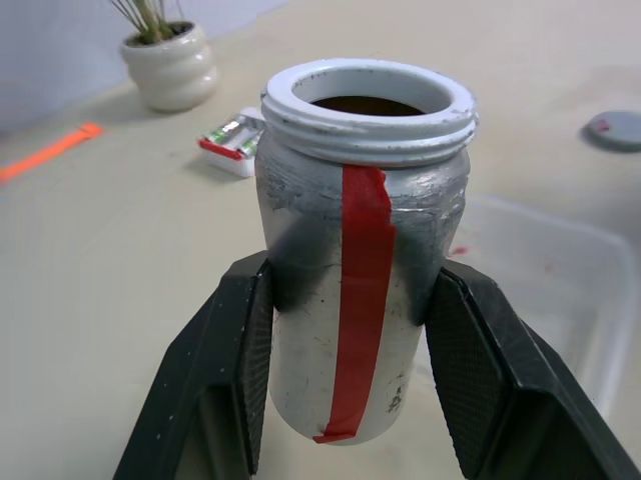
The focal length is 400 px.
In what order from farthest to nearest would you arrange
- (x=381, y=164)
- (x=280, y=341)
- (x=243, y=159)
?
(x=243, y=159), (x=280, y=341), (x=381, y=164)

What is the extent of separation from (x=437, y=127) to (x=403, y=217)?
16 millimetres

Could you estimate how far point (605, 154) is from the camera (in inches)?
11.63

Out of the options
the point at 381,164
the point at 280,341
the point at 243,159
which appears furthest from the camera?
the point at 243,159

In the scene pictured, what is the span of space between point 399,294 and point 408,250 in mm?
11

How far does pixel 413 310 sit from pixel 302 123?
45 mm

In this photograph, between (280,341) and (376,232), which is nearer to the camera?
(376,232)

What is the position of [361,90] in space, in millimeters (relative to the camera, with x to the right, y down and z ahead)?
(9, -33, 87)

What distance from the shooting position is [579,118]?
33.5cm

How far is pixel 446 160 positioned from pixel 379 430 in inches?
2.98

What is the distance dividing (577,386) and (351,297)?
39mm

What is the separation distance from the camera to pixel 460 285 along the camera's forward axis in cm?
7.7

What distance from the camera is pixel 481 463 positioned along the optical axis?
6.5 centimetres

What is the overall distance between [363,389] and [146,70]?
450 millimetres

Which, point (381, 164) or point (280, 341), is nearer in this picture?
point (381, 164)

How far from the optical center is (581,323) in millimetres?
199

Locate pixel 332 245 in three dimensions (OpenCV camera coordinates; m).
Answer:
(0.002, 0.001, 0.071)

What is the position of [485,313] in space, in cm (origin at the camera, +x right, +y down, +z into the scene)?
(2.9, 1.3, 6.9)

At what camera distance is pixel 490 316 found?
6.8 centimetres

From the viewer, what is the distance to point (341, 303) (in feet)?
0.255

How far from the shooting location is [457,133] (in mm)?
67

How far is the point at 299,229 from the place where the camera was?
7.2 cm

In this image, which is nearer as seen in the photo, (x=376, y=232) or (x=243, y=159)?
(x=376, y=232)
